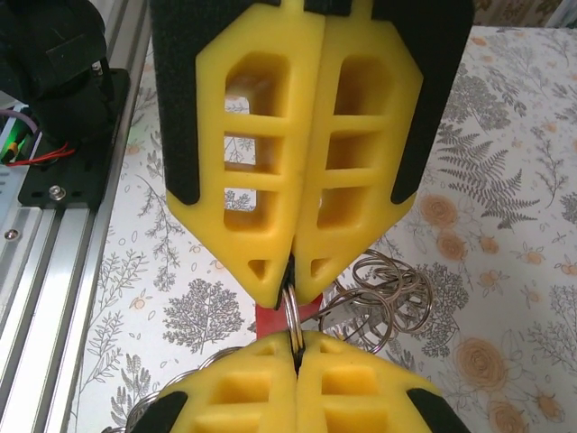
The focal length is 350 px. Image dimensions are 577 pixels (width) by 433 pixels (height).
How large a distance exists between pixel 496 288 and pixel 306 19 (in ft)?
1.10

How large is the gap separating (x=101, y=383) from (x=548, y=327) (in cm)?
36.4

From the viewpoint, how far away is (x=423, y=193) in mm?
370

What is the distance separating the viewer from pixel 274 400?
0.201 feet

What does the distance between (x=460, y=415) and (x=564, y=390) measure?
0.09 meters

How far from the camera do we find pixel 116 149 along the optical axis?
37.1cm

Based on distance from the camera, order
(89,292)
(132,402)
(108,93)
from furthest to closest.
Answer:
1. (108,93)
2. (89,292)
3. (132,402)

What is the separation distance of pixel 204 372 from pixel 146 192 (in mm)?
304

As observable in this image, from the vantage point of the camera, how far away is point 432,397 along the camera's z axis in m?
0.06

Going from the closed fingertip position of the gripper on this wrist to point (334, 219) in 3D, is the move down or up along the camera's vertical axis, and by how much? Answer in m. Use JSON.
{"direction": "up", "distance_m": 0.035}

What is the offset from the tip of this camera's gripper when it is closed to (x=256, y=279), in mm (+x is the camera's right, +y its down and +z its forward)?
(-9, -22, -16)

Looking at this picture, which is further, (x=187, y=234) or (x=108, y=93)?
(x=108, y=93)

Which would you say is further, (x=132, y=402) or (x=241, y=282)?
(x=132, y=402)

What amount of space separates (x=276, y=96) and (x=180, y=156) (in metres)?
0.02

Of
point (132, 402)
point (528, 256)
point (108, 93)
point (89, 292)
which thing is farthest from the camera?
point (108, 93)

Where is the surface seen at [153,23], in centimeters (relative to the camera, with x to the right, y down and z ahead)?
(-2.0, -2.8, 5.0)

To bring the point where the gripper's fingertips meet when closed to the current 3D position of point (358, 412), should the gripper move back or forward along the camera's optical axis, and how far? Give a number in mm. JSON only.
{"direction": "back", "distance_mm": 35}

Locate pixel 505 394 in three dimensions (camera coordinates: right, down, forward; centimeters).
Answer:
(16.6, 13.8, 26.9)

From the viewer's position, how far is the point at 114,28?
1.590 feet

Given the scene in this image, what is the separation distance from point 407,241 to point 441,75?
291 millimetres

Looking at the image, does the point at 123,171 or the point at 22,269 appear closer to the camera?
the point at 22,269

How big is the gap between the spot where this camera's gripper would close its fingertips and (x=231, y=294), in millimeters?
211

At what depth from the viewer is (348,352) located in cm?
7.7

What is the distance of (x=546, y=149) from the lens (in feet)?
1.39

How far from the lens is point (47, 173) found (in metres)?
0.33

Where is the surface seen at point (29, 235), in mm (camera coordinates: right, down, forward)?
(-232, 17, 309)

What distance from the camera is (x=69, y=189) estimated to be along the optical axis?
1.070 feet
